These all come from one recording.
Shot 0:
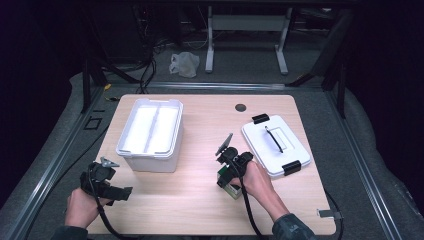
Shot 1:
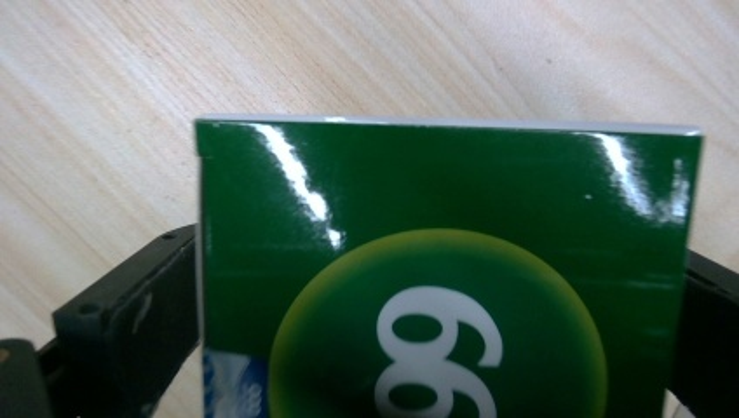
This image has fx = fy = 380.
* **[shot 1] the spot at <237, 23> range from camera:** 0.128 m
